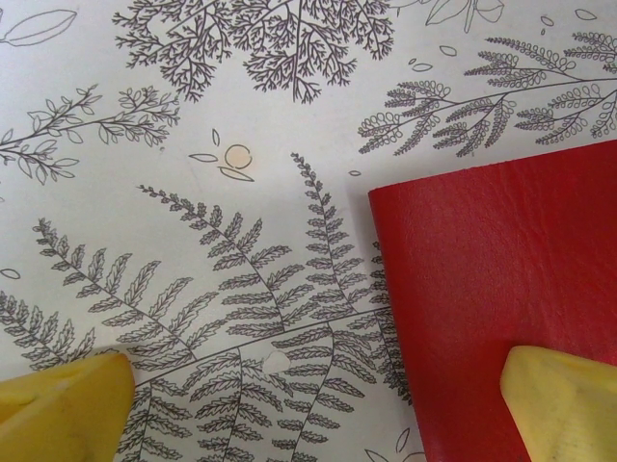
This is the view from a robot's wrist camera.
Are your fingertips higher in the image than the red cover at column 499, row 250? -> no
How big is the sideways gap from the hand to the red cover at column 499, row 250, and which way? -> right: 46 mm
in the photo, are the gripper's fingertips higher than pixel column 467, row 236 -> no
